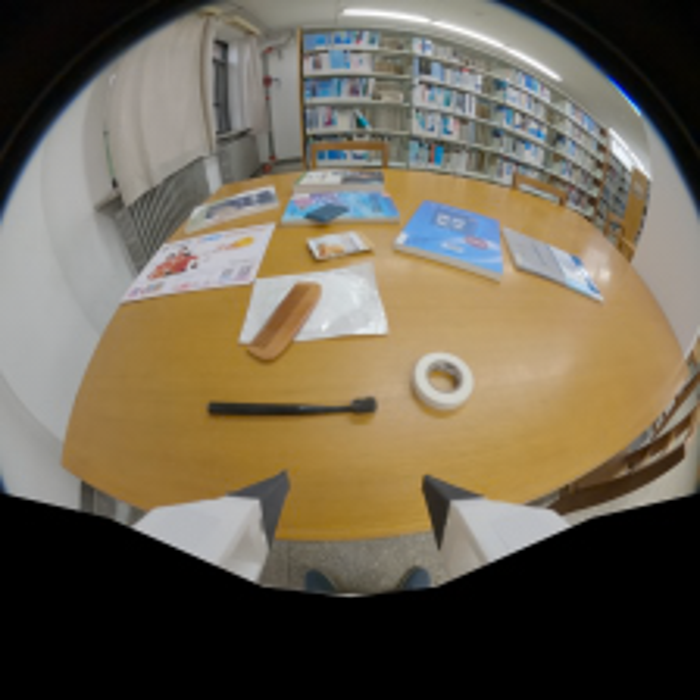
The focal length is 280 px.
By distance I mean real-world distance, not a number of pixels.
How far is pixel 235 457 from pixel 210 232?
1.768 feet

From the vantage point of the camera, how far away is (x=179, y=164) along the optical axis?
1.237 m

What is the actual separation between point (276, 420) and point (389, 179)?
2.780 feet

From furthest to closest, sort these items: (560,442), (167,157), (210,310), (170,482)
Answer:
(167,157)
(210,310)
(560,442)
(170,482)

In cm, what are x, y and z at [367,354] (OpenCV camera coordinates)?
(2.0, 0.3, 31.3)

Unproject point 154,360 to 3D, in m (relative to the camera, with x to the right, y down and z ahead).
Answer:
(-0.271, 0.013, 0.308)

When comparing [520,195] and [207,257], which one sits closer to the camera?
[207,257]

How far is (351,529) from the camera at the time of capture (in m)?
0.195

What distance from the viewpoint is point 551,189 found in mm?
912

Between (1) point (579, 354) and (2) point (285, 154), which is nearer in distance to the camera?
(1) point (579, 354)

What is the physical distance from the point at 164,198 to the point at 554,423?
2079 millimetres

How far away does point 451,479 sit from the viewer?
0.221 meters

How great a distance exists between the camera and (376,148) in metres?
1.040

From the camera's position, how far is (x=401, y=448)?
9.57 inches

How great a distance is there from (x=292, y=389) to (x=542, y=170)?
320.9 centimetres

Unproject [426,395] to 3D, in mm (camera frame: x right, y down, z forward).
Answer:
(77, 44, 264)

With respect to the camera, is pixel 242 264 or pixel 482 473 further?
pixel 242 264

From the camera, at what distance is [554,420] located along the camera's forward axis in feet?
0.819

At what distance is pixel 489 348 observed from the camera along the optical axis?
0.319 m

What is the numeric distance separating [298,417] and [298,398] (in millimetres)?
22

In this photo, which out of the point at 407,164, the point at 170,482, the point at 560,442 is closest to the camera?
the point at 170,482

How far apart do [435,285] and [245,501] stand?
0.385m

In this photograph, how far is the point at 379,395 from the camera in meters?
0.280
